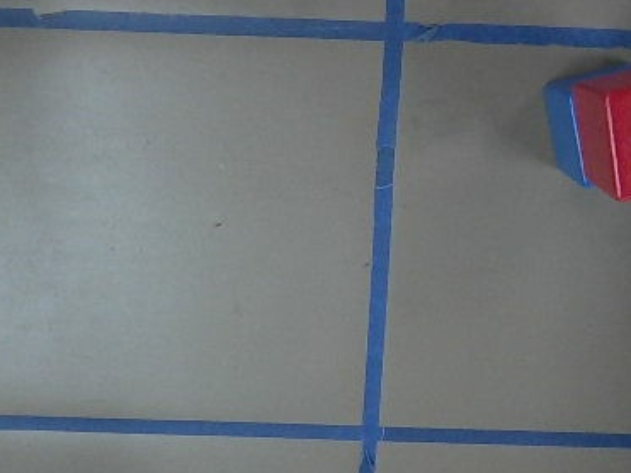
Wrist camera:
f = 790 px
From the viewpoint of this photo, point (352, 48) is 0.421 meters away.
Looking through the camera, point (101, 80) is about 0.429 meters away.
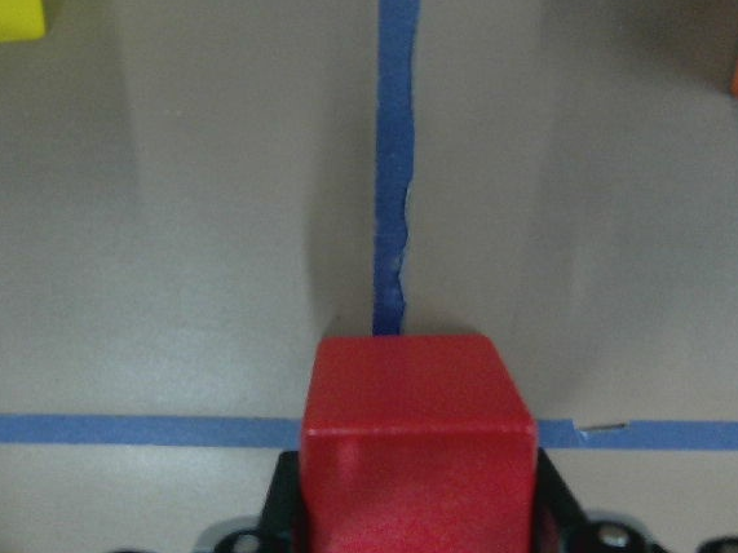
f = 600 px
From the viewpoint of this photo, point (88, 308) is 0.167 meters away.
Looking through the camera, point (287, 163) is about 0.155 meters away.
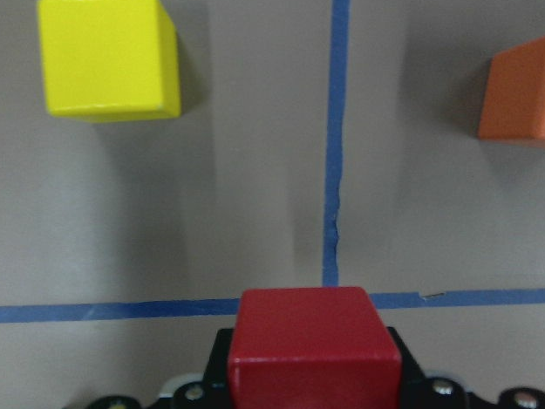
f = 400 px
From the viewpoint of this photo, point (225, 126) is 0.222 meters away.
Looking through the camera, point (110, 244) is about 0.227 meters away.
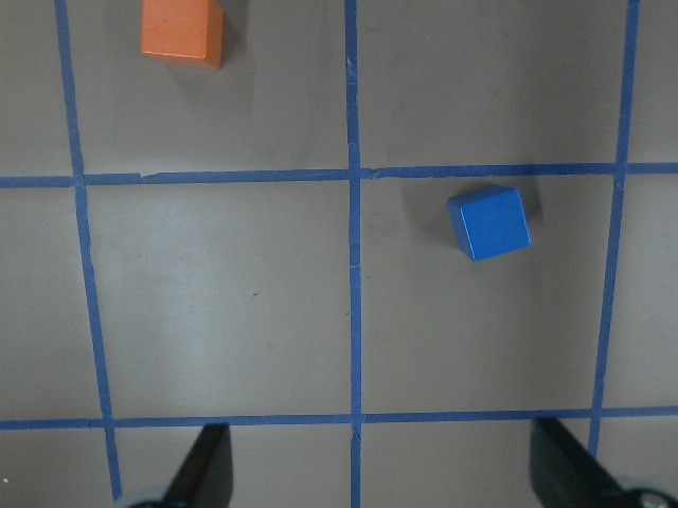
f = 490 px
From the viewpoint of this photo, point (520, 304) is 0.462 meters away.
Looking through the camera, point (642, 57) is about 0.417 meters away.
